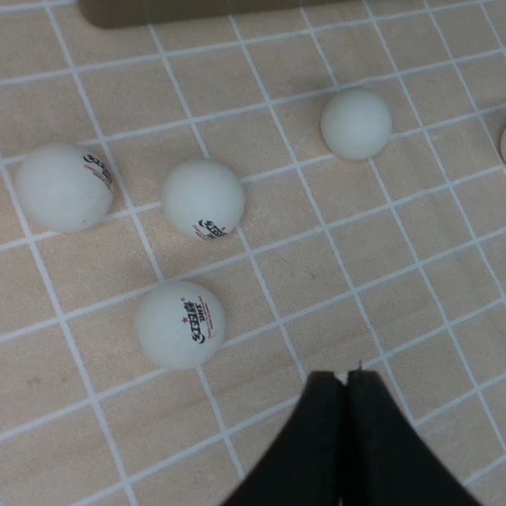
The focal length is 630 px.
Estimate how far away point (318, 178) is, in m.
0.37
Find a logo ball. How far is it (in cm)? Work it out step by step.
Location: (178, 324)
Endpoints: (135, 325), (225, 325)
Apparent size = 225 − 135 = 90 px
Physical size ≈ 3.9 cm
Distance = focal length × physical size / apparent size = 630 × 3.9 / 90 = 27.3 cm
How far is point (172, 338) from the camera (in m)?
0.27
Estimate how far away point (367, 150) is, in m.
0.36
